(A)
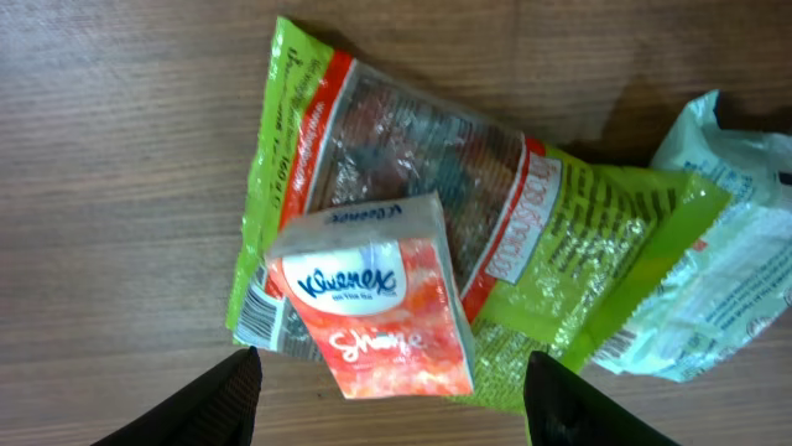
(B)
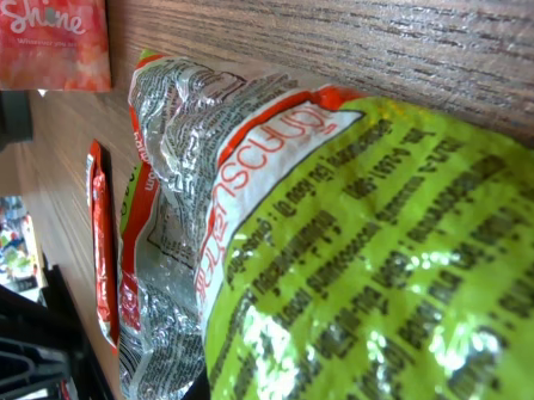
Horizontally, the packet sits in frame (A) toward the right.
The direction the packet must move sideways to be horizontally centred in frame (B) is right.
